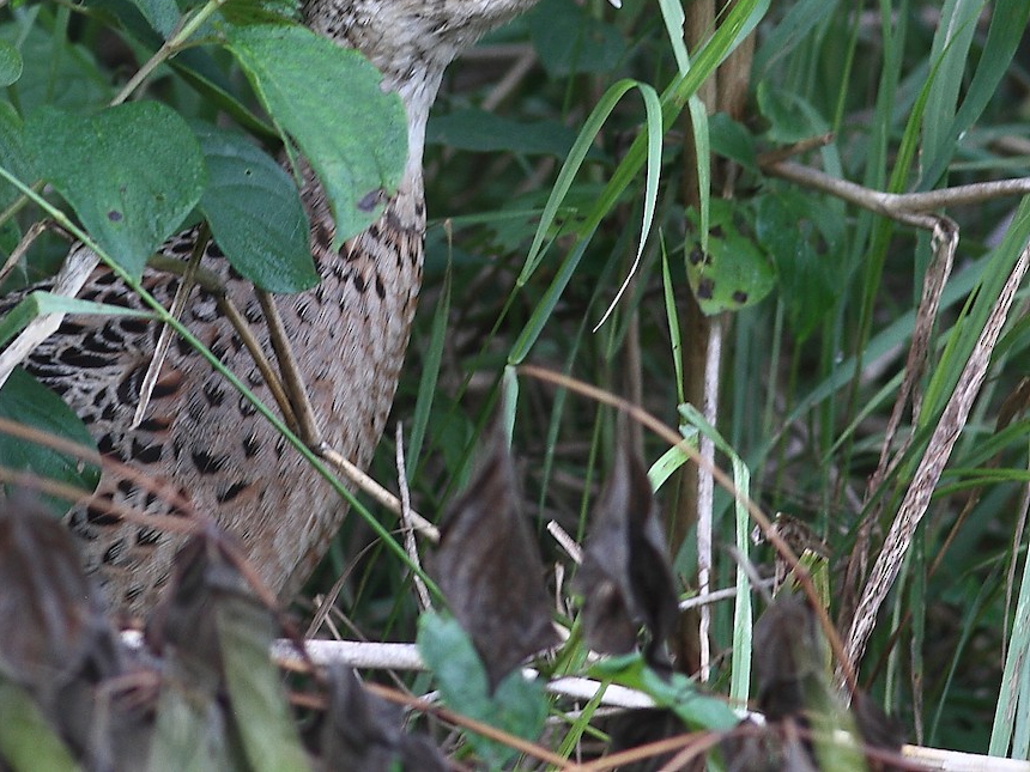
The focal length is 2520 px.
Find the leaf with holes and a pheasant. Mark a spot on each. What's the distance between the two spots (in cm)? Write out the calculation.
Leaf with holes: at (331, 115), depth ≈ 56.0 cm
Pheasant: at (325, 321), depth ≈ 69.8 cm
Offset across the image ≈ 4.9 cm
Depth offset = 69.8 − 56.0 = 13.8 cm
Total distance = √(offset across the image² + depth offset²) = √(4.9² + 13.8²) = 14.6 cm
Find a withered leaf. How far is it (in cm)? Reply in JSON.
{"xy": [496, 569], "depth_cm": 48.0}
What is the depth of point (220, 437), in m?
0.676
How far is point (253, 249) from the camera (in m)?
0.619
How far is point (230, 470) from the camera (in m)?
0.676
